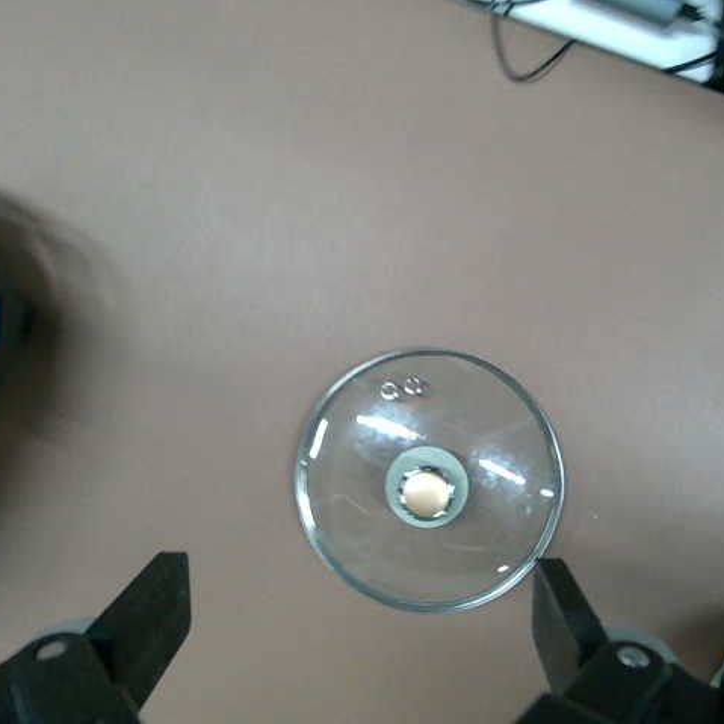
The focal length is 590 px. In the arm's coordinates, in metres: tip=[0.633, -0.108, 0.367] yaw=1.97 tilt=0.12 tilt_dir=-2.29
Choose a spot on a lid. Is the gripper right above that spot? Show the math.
Lid: at (430, 463)
Going straight down, the gripper lands at: (411, 443)
Gap right in the picture: about 0.017 m
Gap up in the picture: about -0.013 m
Picture right, in the arm's axes = (cos(yaw), sin(yaw)) = (cos(1.97), sin(1.97)) = (-0.389, 0.921)
Picture up, in the arm's axes = (-sin(yaw), cos(yaw)) = (-0.921, -0.389)
Move = gap right * picture right + gap up * picture up = 0.017 * (-0.389, 0.921) + (-0.013) * (-0.921, -0.389) = (0.005, 0.021) m
Target = tip + move = (0.633, -0.108) + (0.005, 0.021) = (0.638, -0.087) m
Length of the move = sqrt(0.005^2 + 0.021^2) = 0.022 m
Lined up (within 0.02 m)? 0.022 >= 0.02, so no
